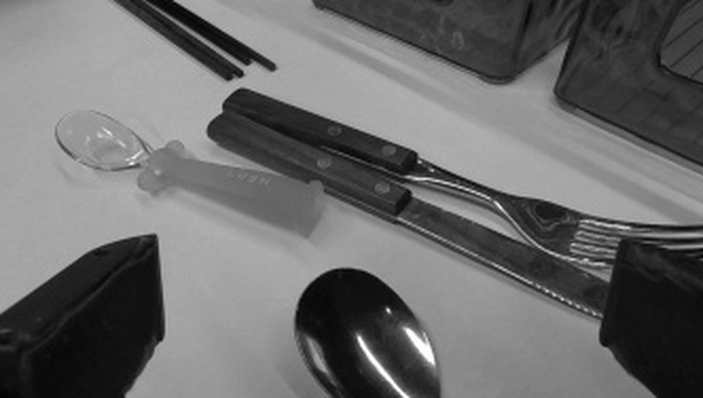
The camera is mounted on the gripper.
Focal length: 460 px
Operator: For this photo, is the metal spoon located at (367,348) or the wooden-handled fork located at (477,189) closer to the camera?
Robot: metal spoon
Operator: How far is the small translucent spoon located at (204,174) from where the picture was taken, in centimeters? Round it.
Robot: 18
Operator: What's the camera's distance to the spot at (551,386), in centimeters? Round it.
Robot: 13
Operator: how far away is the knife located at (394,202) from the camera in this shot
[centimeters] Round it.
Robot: 17
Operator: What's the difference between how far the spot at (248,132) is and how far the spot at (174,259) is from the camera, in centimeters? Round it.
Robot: 3
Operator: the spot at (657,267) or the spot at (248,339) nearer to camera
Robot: spot at (657,267)
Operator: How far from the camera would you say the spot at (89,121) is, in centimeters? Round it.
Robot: 21
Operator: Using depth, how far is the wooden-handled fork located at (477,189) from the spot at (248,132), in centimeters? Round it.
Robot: 10
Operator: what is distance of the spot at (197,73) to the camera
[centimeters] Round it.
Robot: 25
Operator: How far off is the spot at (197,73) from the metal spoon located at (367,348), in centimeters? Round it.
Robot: 19
